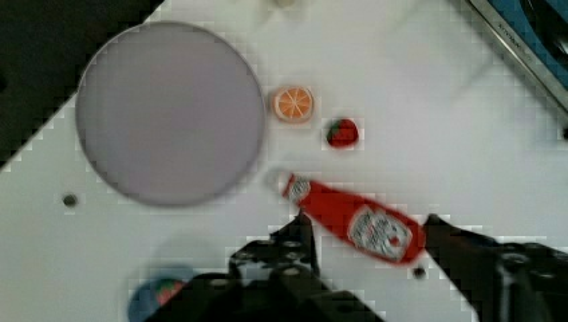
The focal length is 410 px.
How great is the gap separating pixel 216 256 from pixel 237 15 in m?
0.335

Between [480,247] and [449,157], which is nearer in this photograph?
[480,247]

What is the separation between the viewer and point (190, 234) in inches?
22.17

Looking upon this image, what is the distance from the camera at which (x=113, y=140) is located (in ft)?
1.808

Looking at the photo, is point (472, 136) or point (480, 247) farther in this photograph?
point (472, 136)

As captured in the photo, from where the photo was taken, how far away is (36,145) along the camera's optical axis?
0.558 meters

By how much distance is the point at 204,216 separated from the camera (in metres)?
0.565

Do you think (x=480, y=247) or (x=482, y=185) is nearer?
(x=480, y=247)

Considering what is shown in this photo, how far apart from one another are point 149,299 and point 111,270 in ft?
0.225

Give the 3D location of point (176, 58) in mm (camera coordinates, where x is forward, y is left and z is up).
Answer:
(556, 153, 132)

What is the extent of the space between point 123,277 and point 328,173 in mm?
310

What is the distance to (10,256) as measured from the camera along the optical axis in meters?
0.553

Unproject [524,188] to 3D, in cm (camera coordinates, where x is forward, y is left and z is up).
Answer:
(57.8, -32.6, -4.4)

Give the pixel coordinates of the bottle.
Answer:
(362,222)

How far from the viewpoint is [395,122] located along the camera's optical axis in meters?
0.578

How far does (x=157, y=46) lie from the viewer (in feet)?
1.813

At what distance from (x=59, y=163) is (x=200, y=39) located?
25.2 cm

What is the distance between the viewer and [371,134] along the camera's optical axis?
0.577m
